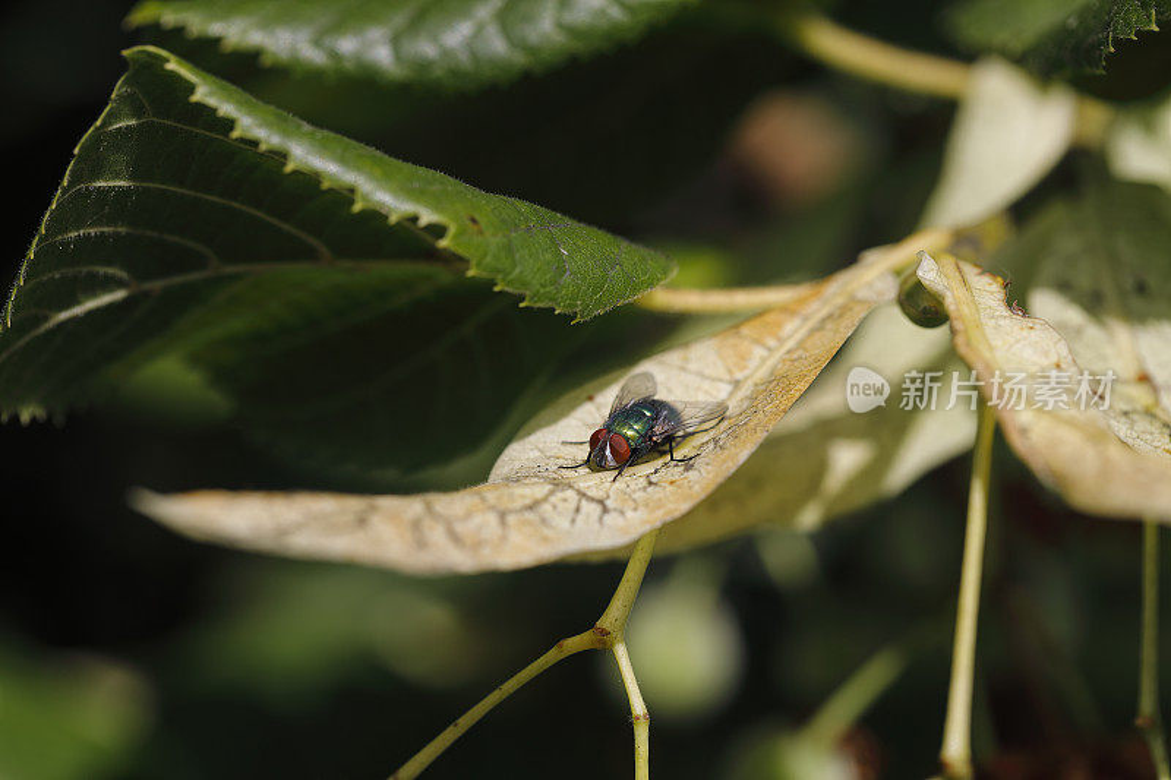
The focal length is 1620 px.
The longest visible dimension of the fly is 1.1 centimeters.
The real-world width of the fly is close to 0.6 centimeters.
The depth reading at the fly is 10.2 centimeters.
